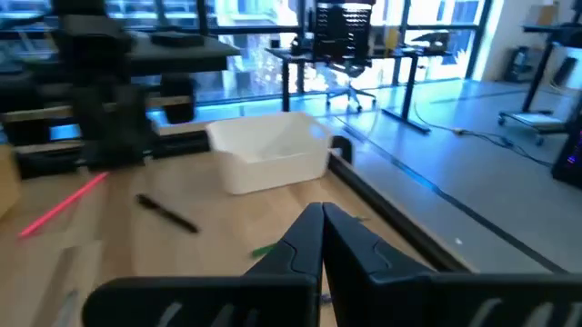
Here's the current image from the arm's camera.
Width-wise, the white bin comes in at 8 inches.
